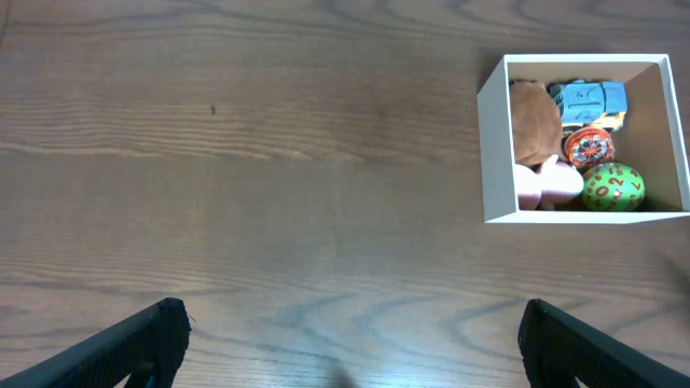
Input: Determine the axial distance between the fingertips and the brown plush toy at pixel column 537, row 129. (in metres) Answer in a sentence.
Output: The brown plush toy at pixel column 537, row 129 lies ahead of the gripper tips, along the gripper axis, by 0.332 m.
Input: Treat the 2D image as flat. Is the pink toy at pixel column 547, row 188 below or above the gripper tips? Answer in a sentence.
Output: In the 2D image, the pink toy at pixel column 547, row 188 is above the gripper tips.
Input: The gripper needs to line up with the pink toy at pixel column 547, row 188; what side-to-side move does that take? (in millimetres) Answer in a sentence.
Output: Lining my fingers up with the pink toy at pixel column 547, row 188 takes a sideways move of 247 mm right.
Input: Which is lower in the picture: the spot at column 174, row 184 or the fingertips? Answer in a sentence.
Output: In the picture, the fingertips appear lower than the spot at column 174, row 184.
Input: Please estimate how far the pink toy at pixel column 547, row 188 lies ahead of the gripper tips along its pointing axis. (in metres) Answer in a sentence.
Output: Along the tool axis, the pink toy at pixel column 547, row 188 sits beyond the tool tip by 0.320 m.
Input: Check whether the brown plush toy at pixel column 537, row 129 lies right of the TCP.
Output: Yes.
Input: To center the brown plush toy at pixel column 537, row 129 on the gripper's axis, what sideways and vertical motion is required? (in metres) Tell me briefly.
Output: Move the gripper 0.224 m right and 0.040 m down.
